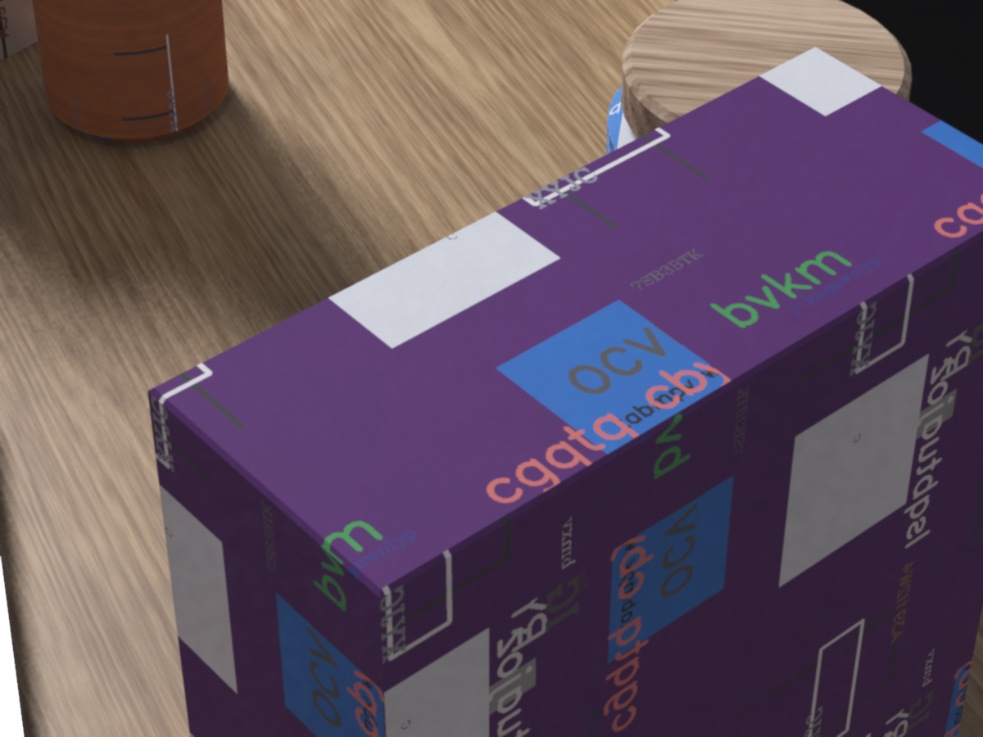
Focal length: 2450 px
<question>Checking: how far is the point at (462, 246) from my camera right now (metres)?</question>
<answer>0.424 m.</answer>
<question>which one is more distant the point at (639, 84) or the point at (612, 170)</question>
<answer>The point at (639, 84).</answer>
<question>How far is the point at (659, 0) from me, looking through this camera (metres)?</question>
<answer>0.894 m.</answer>
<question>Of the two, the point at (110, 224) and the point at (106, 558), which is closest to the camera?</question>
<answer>The point at (106, 558).</answer>
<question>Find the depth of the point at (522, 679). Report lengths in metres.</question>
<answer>0.400 m.</answer>
